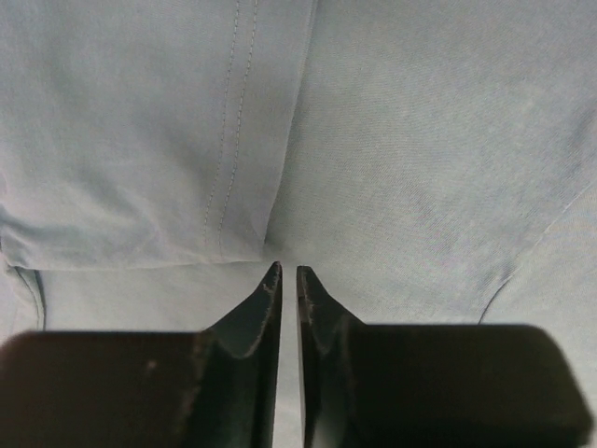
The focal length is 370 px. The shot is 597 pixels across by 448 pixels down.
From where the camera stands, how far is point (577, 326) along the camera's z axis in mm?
160

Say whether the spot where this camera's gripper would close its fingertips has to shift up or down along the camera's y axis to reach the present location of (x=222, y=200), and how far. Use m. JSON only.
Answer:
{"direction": "up", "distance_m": 0.029}

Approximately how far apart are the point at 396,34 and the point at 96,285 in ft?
0.58

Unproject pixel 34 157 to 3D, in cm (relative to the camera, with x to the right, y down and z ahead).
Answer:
(-11.6, -3.0, 15.8)

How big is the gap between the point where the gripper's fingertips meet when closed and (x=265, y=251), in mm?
20

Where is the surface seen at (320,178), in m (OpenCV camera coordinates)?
(0.008, -0.019, 0.147)

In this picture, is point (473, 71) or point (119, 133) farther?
point (119, 133)

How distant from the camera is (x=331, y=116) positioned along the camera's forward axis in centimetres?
13.7

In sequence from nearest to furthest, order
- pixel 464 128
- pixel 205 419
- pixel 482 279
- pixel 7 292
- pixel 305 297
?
pixel 205 419, pixel 305 297, pixel 464 128, pixel 482 279, pixel 7 292

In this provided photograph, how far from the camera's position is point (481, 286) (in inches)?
6.23

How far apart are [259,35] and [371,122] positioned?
50 mm

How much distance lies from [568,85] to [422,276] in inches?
3.45

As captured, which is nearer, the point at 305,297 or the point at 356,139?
the point at 305,297

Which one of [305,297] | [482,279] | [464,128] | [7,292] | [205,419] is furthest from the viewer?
[7,292]

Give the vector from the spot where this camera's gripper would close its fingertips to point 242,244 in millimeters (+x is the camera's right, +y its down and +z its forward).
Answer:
(-21, -10, 11)

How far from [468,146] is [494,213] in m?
0.03

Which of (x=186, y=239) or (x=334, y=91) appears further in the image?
(x=186, y=239)

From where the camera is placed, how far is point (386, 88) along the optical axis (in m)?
0.13

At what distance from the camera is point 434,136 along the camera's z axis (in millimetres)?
135

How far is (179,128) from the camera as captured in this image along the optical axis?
14.4 cm

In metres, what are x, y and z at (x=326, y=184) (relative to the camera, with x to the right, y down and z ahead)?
(0.011, -0.017, 0.148)

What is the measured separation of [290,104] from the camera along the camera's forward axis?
0.14 metres

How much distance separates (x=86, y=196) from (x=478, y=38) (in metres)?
0.17

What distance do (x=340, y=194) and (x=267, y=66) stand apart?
0.182ft

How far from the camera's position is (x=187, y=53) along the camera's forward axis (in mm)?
132

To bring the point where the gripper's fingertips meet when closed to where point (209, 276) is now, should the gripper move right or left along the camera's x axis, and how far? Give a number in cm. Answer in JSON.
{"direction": "left", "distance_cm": 3.9}

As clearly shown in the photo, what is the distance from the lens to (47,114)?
0.15 metres
